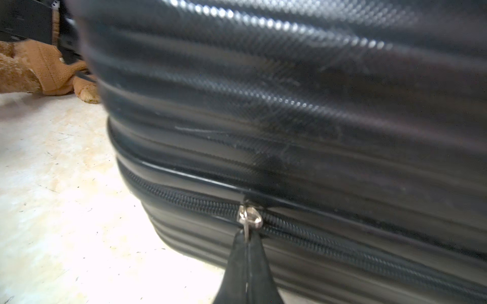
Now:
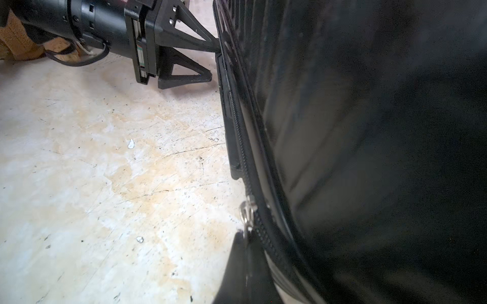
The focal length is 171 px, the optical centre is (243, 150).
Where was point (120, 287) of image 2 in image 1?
out of view
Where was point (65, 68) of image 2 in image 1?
[87, 106]
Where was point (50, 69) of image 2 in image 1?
[73, 105]
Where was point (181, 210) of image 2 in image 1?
[176, 278]
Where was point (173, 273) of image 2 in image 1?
out of view
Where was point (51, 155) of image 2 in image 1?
[46, 193]
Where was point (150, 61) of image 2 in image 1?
hidden
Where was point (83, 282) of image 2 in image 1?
out of view
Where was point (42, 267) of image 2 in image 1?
out of view
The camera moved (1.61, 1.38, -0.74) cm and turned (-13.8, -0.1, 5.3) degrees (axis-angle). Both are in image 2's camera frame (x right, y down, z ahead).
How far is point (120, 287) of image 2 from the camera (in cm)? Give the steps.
Same point in image 1: out of view, so can't triangulate
Depth by eye ≈ 15.7 cm
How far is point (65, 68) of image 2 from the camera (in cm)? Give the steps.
Same point in image 1: (87, 106)
Lens distortion: small, but non-square pixels can throw off triangulation
Depth by eye ≈ 33.8 cm
